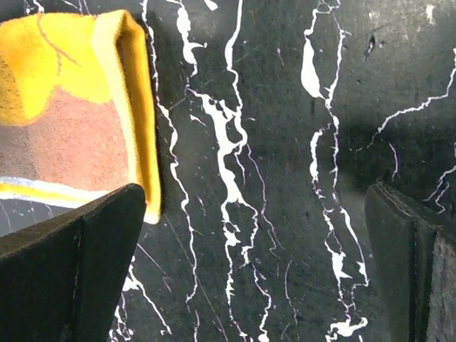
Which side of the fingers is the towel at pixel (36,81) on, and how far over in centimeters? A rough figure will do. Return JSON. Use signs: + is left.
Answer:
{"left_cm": 15}
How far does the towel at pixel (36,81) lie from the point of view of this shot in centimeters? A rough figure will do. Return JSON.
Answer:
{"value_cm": 25}
